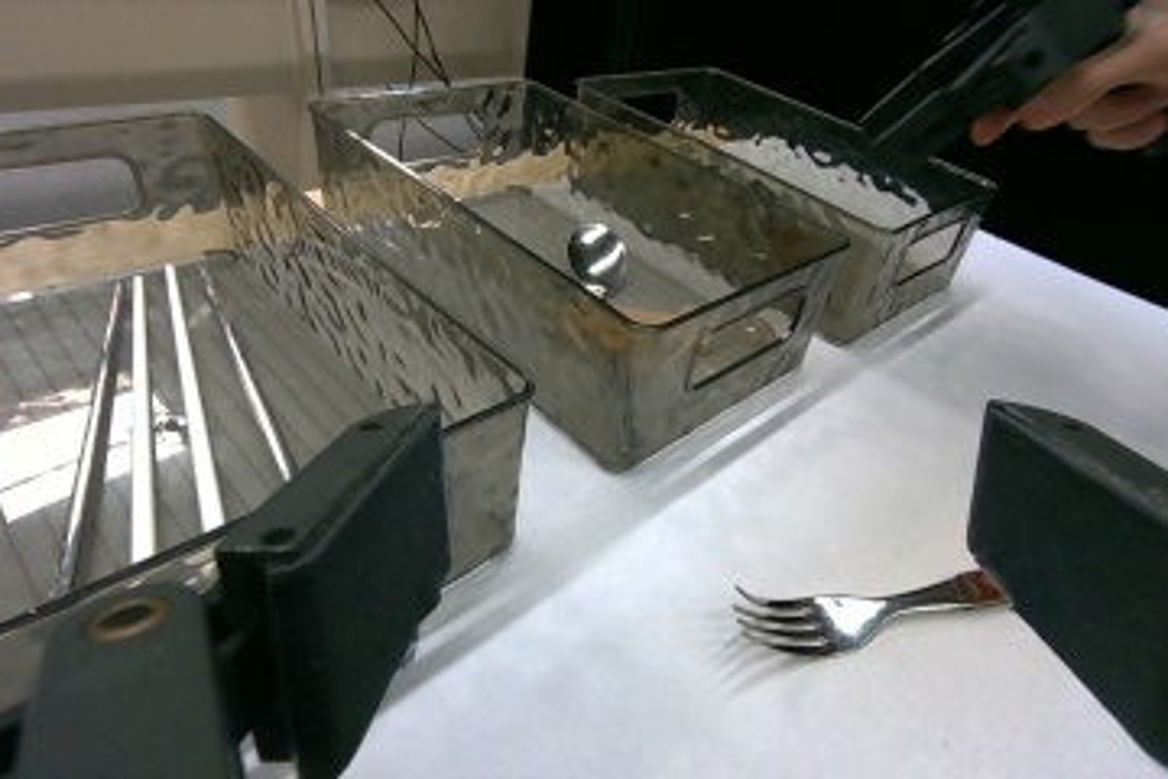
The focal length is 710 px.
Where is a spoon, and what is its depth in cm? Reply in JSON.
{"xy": [598, 254], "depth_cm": 40.7}
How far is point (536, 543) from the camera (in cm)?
26.7
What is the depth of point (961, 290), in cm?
50.5
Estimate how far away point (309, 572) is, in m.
0.061
